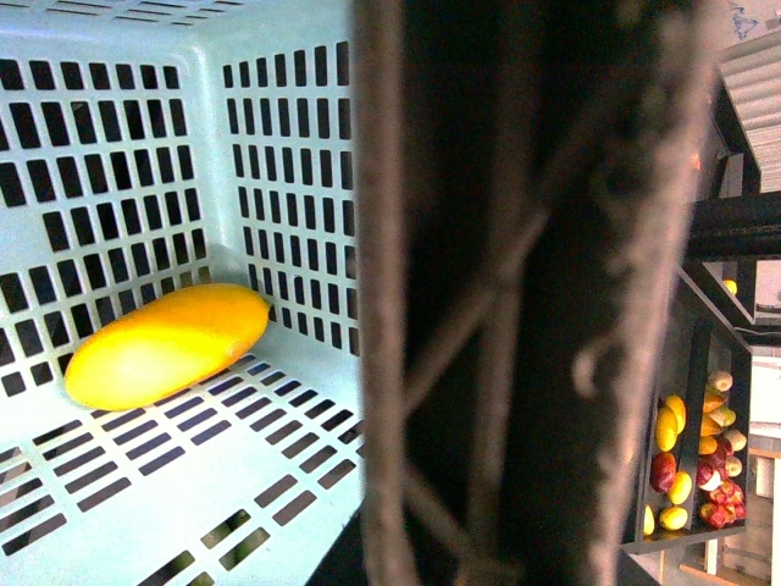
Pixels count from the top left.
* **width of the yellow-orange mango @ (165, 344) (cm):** 5.3
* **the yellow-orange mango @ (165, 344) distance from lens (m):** 0.269
